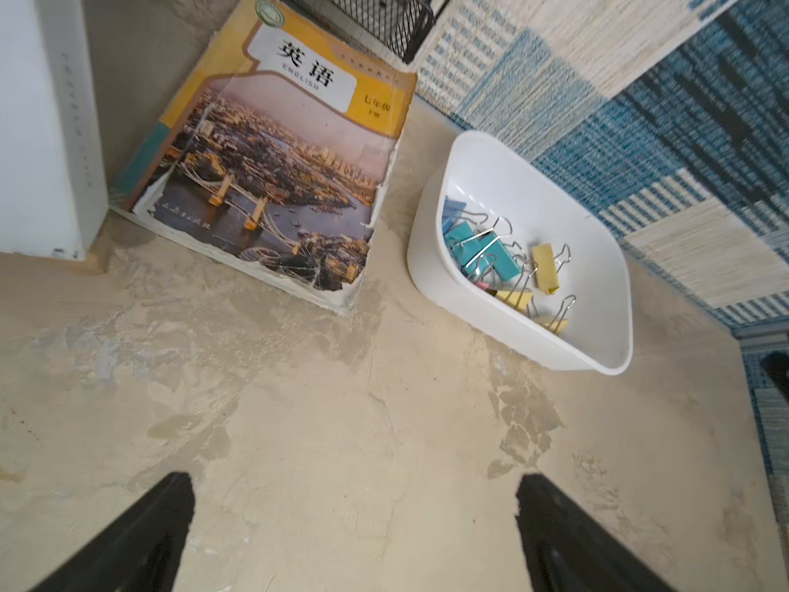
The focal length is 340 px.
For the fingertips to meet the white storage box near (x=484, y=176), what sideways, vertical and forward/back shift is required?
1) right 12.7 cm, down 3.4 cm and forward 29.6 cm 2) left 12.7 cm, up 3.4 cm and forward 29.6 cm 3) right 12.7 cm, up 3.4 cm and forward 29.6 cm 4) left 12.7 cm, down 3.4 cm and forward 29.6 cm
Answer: 3
